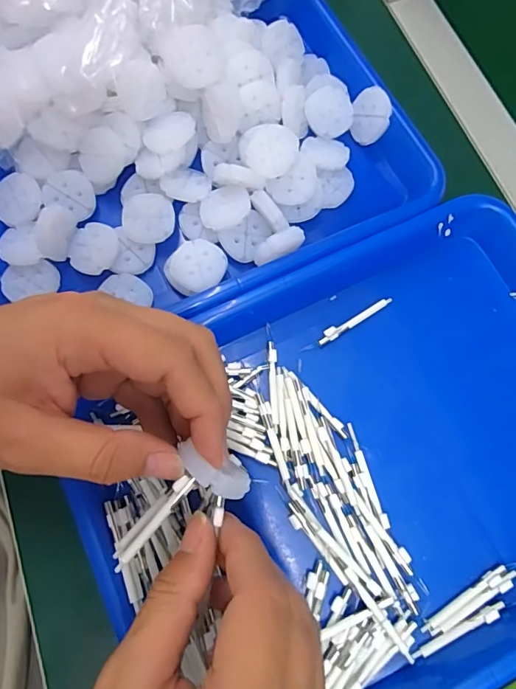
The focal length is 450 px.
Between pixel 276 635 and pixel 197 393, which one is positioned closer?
pixel 276 635

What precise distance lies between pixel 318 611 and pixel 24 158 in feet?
1.17

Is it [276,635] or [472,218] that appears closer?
[276,635]

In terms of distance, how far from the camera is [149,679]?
16.8cm

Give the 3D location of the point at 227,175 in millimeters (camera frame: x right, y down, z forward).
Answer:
(-21, -114, 306)

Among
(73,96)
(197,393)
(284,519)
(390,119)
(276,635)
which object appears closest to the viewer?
(276,635)

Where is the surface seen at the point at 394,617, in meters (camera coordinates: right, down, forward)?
(0.077, 0.155, 0.255)

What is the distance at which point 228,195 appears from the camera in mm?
316

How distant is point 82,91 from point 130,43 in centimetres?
4.4

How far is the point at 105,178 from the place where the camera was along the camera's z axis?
329 mm

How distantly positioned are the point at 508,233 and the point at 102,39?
0.29 meters

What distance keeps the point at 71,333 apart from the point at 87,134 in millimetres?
202

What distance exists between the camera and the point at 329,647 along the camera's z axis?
24.9 cm

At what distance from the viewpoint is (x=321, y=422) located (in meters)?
0.28

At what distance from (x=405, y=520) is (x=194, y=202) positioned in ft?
0.82

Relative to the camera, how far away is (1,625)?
295 millimetres

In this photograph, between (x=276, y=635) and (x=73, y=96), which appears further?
(x=73, y=96)

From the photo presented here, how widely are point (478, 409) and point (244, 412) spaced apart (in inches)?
5.93

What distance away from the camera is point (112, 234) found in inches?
12.27

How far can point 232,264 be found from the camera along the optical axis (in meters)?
0.32

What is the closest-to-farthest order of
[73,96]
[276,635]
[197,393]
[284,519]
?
[276,635], [197,393], [284,519], [73,96]

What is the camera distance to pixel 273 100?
1.081 ft

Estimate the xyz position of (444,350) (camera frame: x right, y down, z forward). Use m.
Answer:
(0.126, 0.004, 0.305)
